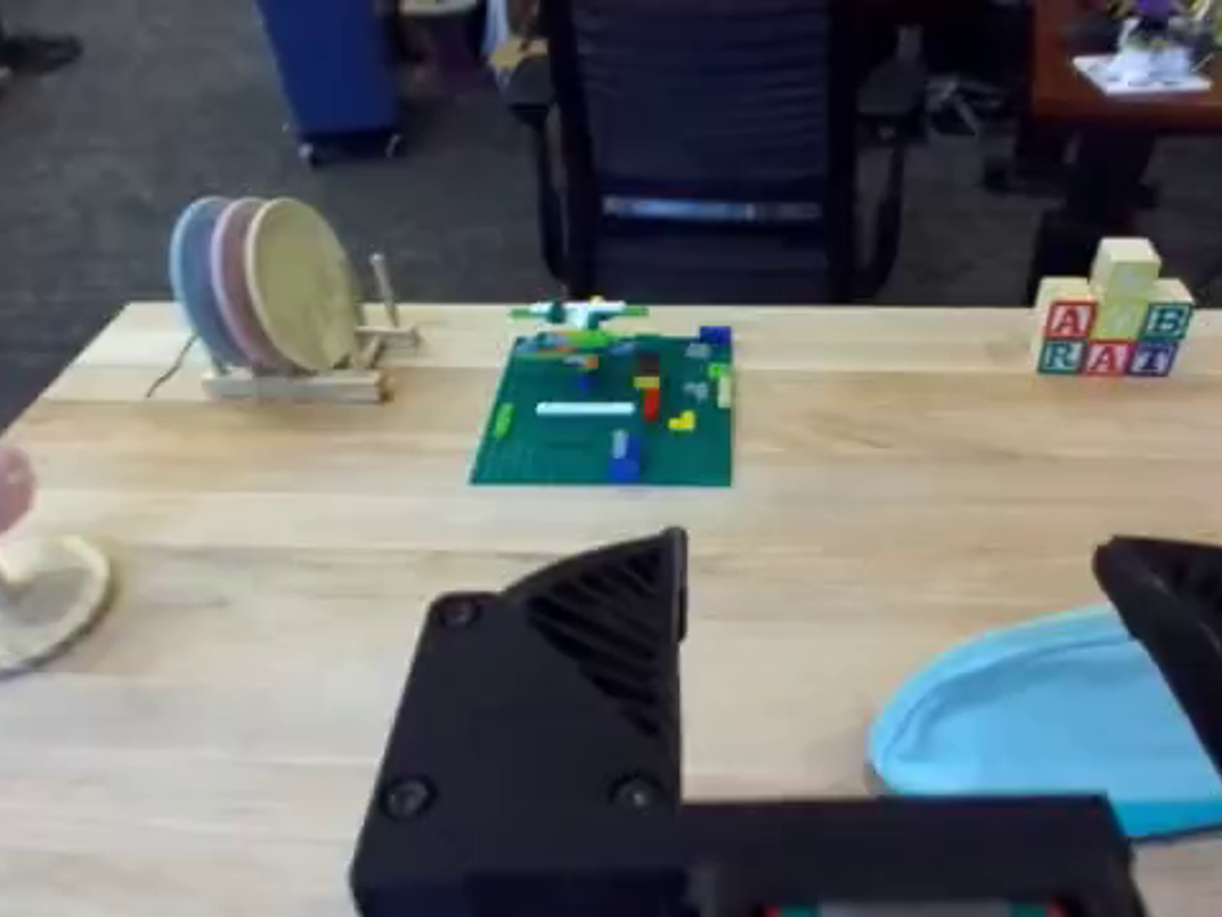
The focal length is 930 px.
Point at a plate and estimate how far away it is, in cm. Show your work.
Location: (301, 281)
Endpoints: (262, 206), (338, 359)
Span in the image = sqrt((338 - 262)**2 + (359 - 206)**2) = 171 px
Actual span ~ 11.0 cm
Depth = focal length * actual span / span in the image = 930 * 11.0 / 171 = 59.8 cm
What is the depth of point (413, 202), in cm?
292.7
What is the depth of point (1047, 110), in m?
1.343
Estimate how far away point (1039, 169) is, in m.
2.788
